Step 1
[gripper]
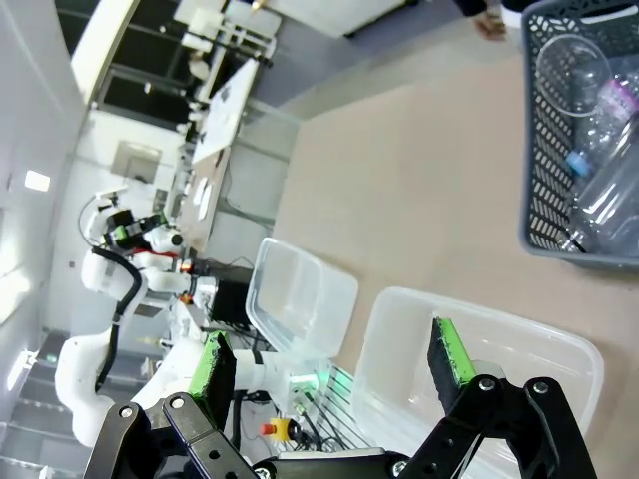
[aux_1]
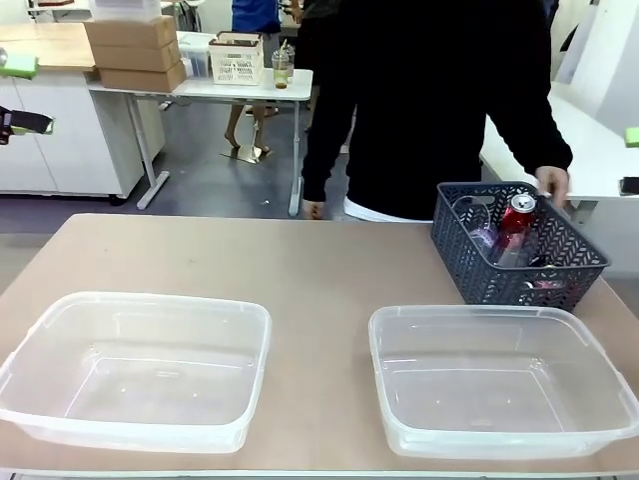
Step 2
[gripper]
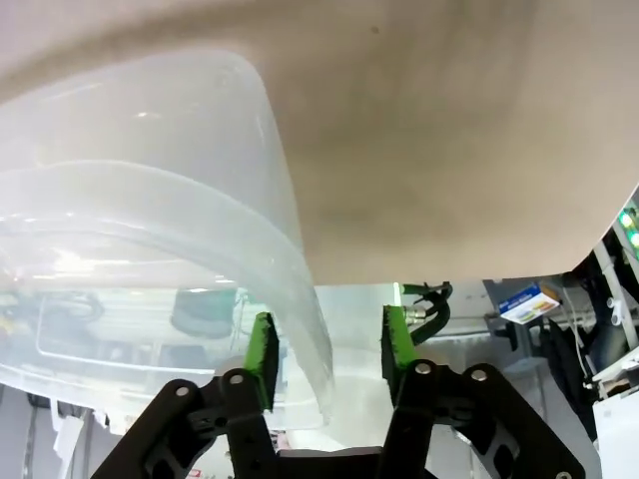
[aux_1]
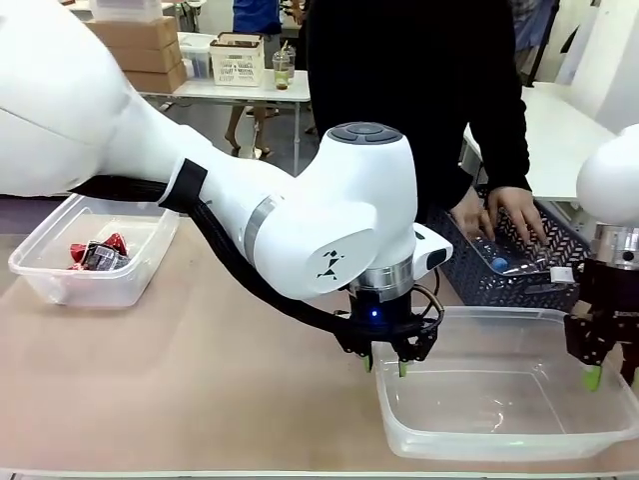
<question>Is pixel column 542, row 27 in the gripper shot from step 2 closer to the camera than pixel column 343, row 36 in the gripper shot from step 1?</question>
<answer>yes</answer>
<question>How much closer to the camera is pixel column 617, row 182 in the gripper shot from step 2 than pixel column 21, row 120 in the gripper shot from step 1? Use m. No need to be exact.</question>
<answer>2.4 m</answer>
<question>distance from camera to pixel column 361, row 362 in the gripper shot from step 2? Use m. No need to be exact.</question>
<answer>0.3 m</answer>
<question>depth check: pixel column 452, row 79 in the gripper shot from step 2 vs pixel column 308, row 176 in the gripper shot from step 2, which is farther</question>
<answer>pixel column 308, row 176 in the gripper shot from step 2</answer>
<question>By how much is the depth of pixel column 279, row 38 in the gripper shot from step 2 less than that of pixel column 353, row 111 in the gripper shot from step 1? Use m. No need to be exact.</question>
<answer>0.7 m</answer>
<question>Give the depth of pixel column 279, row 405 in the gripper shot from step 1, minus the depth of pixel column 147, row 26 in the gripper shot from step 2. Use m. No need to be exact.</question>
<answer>0.8 m</answer>
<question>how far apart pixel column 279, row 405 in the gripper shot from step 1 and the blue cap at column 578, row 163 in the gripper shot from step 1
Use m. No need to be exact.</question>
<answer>0.9 m</answer>
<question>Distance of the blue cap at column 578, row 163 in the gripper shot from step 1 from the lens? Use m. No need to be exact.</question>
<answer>0.4 m</answer>
